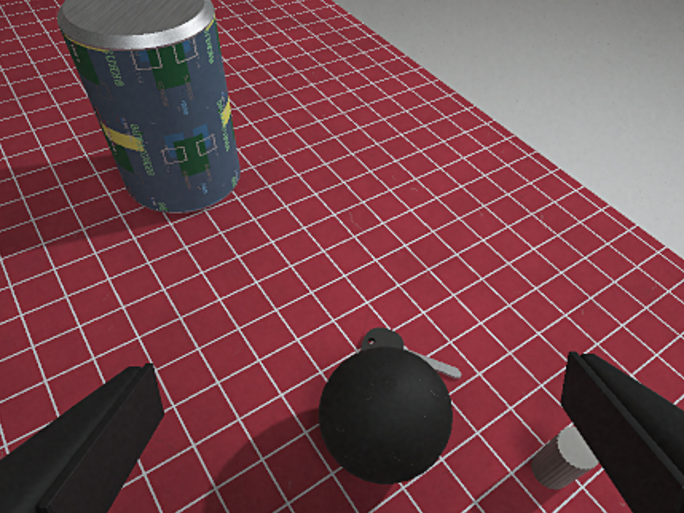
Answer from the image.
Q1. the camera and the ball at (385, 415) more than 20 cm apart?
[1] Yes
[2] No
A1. [2] No

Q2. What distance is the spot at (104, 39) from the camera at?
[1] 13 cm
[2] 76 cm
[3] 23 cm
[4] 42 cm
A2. [3] 23 cm

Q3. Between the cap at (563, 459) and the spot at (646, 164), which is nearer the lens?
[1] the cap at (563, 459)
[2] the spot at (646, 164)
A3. [1] the cap at (563, 459)

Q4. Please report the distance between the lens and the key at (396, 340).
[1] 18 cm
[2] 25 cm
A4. [2] 25 cm

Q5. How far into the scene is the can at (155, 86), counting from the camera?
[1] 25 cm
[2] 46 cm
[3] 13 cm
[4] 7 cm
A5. [1] 25 cm

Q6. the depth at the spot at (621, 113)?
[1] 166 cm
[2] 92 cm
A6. [1] 166 cm

